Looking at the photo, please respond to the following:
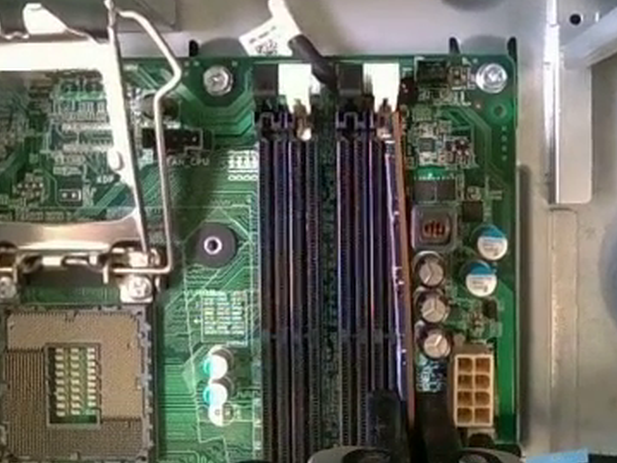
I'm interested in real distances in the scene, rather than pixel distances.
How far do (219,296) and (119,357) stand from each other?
0.031 metres

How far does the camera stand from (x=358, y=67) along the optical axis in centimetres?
15.9

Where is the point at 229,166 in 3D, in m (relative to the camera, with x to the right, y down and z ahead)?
(-0.021, -0.017, 0.182)

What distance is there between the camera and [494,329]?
179mm

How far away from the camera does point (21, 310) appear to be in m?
0.187

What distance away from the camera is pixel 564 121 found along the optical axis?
6.99 inches

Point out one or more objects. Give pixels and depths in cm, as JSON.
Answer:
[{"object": "ram", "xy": [408, 300], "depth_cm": 15.7}, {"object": "small white connector", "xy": [473, 388], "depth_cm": 16.9}]

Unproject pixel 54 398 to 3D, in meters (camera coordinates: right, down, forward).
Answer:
(-0.068, 0.044, 0.189)

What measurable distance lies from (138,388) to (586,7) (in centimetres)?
15.8

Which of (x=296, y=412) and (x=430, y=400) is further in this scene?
(x=296, y=412)

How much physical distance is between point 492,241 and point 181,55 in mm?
99

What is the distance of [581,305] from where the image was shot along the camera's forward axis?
7.49 inches

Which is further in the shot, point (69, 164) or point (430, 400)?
point (69, 164)

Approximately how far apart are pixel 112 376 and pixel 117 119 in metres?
0.069

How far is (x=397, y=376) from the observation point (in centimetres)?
17.5

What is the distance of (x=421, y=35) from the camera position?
18.5 cm

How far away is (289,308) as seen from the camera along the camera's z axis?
0.178 meters
